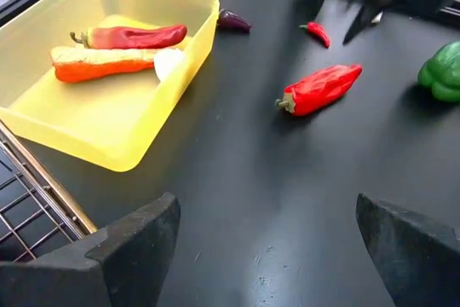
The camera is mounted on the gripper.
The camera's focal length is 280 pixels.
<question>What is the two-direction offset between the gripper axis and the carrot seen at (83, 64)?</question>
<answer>20.1 cm left / 4.7 cm up</answer>
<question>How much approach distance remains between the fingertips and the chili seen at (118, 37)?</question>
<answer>28.2 cm</answer>
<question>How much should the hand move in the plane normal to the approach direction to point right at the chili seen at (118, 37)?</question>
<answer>17.2 cm left / 7.8 cm up</answer>
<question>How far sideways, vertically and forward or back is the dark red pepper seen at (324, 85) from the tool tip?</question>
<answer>9.0 cm right / 2.0 cm up / 26.1 cm forward</answer>
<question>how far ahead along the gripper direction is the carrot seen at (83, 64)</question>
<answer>24.1 cm</answer>
